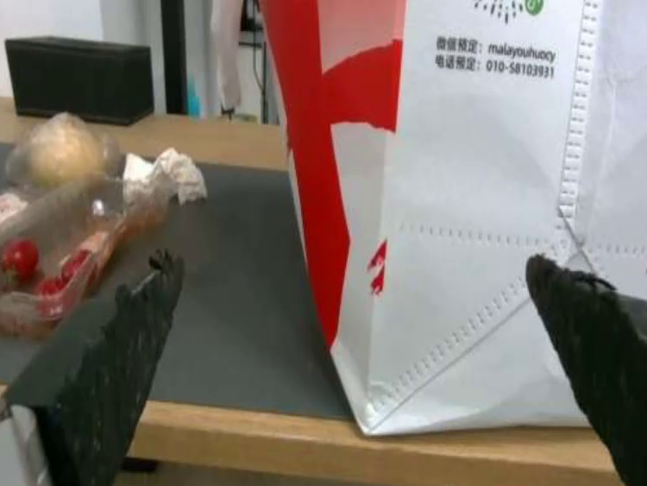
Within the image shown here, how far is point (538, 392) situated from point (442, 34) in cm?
16.4

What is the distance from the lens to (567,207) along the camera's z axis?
22.5 centimetres

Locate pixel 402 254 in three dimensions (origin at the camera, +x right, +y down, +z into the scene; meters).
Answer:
(0.042, 0.005, 0.225)

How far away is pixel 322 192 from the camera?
24.1cm

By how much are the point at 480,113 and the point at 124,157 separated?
20.73 inches

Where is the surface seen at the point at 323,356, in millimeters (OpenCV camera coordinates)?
(0, 62, 303)

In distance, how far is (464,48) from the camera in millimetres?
204

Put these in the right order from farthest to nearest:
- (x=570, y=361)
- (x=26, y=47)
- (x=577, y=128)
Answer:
(x=26, y=47) → (x=577, y=128) → (x=570, y=361)

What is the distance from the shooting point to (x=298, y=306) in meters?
0.355

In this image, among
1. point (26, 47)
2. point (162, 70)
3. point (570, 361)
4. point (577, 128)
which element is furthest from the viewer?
point (162, 70)

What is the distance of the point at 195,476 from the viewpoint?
114.4 centimetres

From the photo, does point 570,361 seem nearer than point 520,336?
Yes

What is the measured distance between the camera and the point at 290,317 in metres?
0.341

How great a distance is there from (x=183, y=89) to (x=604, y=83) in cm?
94.5

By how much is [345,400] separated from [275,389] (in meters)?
0.047

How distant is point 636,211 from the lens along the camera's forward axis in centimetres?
22.8

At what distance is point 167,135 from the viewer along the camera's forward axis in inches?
29.11

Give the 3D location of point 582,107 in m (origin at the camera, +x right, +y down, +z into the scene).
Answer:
(0.131, -0.051, 0.214)

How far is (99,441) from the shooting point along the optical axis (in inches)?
3.14

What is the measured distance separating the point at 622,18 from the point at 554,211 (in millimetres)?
74

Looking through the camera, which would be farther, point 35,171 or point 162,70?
point 162,70

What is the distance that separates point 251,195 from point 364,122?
34.5 centimetres

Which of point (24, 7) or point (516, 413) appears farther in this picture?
point (24, 7)
